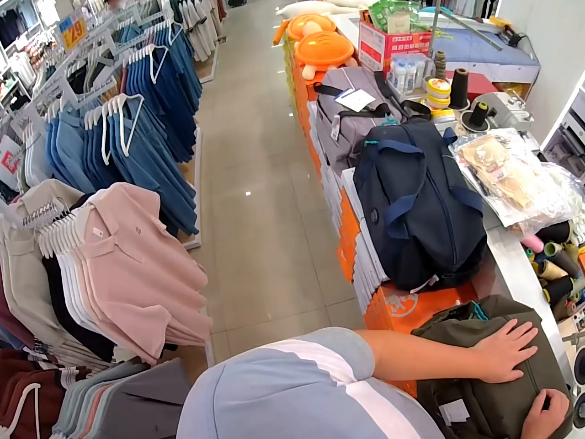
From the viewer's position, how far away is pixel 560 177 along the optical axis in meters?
0.67

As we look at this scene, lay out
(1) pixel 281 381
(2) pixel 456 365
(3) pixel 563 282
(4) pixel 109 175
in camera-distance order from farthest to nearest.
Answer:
1. (4) pixel 109 175
2. (3) pixel 563 282
3. (2) pixel 456 365
4. (1) pixel 281 381

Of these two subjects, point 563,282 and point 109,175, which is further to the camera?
point 109,175

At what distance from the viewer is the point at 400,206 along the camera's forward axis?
1.956 feet

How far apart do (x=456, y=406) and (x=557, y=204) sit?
0.63 m

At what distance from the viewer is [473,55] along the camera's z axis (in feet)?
4.50

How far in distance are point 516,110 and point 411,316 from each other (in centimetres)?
90.5

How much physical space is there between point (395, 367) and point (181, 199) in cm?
124.1

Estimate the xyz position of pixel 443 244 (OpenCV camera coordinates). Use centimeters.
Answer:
(34.8, 5.5, 58.6)

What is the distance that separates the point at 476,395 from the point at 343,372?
1.362 ft

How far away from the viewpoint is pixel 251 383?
0.576 feet

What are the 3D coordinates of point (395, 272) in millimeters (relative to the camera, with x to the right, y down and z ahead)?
(284, 148, 736)

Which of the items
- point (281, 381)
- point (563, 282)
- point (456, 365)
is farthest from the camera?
point (563, 282)

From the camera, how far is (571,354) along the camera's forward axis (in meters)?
0.41

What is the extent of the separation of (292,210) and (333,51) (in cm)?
102.1

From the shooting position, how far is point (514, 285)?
55.9 cm

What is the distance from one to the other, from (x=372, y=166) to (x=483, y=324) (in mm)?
495

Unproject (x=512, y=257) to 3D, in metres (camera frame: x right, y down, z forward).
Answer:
(0.609, 0.102, 0.608)

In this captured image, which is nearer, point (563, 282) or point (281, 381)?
point (281, 381)

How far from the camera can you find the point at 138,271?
2.519ft

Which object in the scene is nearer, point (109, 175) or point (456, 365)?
point (456, 365)

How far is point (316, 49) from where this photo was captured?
1214 mm

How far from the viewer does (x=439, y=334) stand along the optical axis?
515 mm
